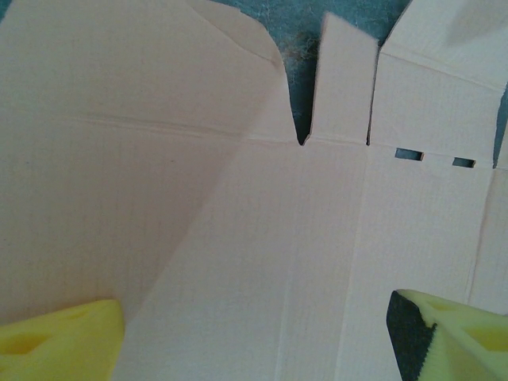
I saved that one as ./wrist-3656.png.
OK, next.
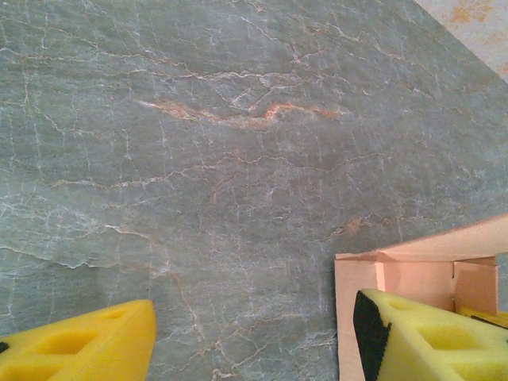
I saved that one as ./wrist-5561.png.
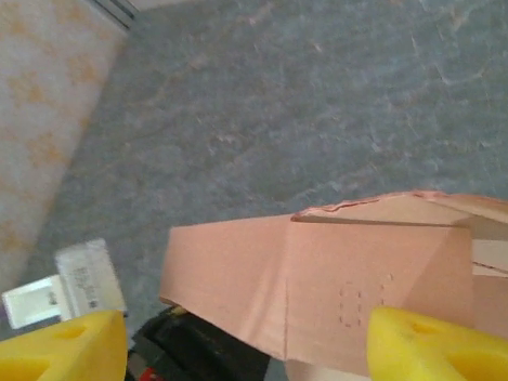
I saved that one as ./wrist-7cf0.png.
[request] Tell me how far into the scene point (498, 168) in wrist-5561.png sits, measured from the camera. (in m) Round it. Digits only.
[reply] 0.42
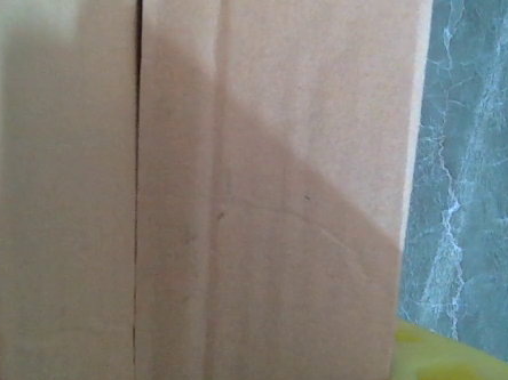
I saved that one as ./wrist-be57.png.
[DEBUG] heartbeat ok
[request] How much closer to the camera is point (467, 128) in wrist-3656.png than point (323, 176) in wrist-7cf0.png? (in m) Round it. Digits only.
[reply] 0.22
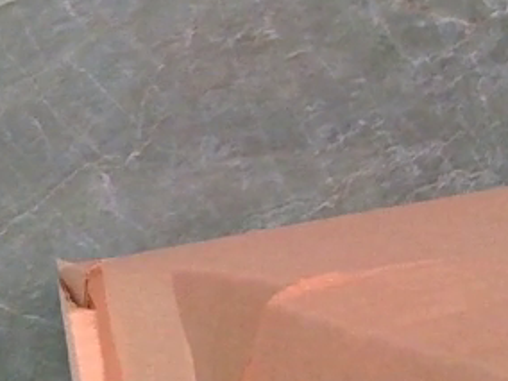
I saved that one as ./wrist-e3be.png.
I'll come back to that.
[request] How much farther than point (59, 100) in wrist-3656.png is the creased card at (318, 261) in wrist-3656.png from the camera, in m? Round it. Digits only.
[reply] 0.05
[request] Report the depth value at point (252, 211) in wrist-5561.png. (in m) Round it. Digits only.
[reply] 0.21
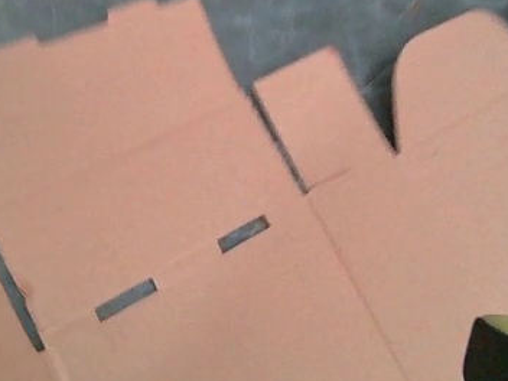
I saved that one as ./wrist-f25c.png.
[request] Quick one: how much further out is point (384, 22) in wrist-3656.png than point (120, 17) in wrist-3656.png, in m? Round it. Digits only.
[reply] 0.04
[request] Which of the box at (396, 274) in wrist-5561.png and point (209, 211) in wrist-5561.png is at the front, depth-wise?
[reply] point (209, 211) in wrist-5561.png
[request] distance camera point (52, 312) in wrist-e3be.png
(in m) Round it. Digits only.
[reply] 0.22
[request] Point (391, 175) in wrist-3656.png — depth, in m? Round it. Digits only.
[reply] 0.15
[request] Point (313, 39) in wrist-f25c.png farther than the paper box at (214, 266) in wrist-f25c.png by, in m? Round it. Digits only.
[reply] 0.04
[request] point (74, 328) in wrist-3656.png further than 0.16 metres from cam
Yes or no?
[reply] No
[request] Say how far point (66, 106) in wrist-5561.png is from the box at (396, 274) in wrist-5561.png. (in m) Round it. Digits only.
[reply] 0.26
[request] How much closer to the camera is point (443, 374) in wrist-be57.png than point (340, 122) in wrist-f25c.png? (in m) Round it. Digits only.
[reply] 0.15
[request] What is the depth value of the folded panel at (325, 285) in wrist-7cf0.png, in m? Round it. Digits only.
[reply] 0.11
